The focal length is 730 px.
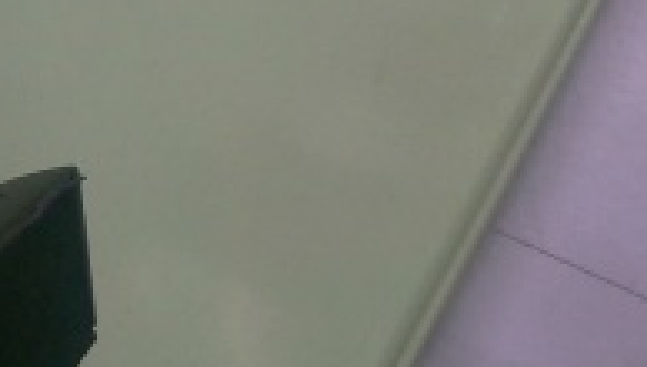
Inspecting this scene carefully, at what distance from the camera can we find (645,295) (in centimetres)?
16.9

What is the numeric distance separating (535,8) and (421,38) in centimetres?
3.3

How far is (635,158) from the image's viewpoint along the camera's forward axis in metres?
0.182

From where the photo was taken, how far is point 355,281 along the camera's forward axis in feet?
0.591

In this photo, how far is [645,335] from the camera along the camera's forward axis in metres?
0.165

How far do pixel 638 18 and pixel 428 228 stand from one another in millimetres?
87

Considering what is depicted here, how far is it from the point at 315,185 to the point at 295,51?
0.144ft

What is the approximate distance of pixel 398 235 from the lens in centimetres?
18.3

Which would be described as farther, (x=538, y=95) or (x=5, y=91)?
(x=5, y=91)

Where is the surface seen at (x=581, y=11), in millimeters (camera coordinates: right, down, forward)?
(71, -47, 193)

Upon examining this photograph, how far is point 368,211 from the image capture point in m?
0.187

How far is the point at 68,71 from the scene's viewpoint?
227 mm

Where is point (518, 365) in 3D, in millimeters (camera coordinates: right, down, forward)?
(45, 42, 168)

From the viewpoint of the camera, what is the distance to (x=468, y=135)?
0.190m

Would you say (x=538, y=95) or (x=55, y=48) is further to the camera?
(x=55, y=48)

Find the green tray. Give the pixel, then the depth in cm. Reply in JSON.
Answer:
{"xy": [148, 38], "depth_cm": 22.6}

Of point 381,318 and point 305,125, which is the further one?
point 305,125

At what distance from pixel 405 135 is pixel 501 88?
29 mm
